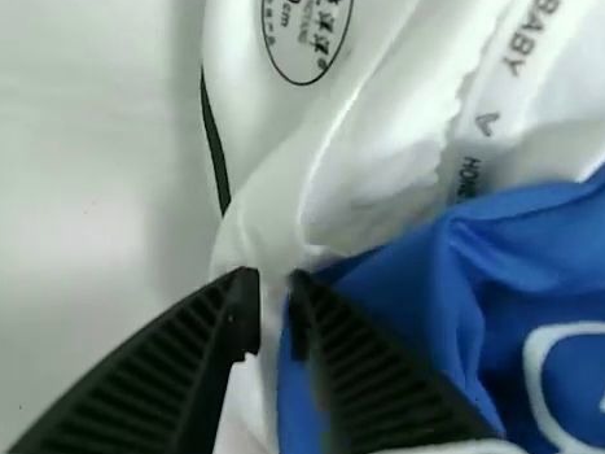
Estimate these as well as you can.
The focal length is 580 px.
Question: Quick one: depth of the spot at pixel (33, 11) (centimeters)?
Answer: 14.7

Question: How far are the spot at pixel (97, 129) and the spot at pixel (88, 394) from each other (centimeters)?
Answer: 8.5

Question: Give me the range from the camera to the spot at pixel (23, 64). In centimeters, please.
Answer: 15.2

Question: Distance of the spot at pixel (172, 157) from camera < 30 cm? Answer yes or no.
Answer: Yes

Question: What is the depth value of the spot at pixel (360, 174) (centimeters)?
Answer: 13.1

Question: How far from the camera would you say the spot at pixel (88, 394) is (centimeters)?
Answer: 9.2

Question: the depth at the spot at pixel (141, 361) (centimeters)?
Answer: 10.0

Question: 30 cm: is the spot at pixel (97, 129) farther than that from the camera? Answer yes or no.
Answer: No

